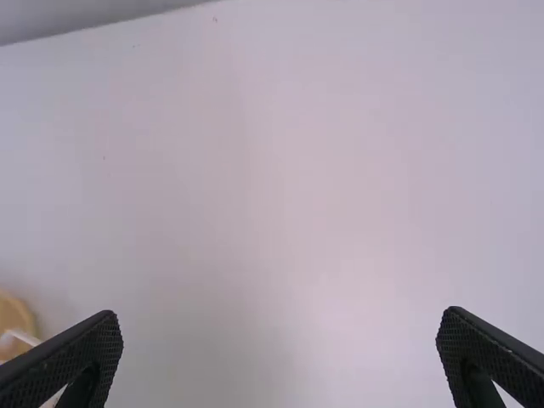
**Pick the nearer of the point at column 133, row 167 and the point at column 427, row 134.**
the point at column 133, row 167

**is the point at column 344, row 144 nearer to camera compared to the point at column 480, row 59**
yes

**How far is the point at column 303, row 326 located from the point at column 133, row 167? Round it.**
around 7 inches

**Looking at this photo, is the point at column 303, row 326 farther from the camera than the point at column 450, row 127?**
no

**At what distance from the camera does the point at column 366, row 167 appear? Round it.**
around 11 inches

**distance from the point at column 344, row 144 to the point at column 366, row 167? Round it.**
around 1 inch

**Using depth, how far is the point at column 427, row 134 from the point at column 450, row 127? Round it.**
around 1 inch

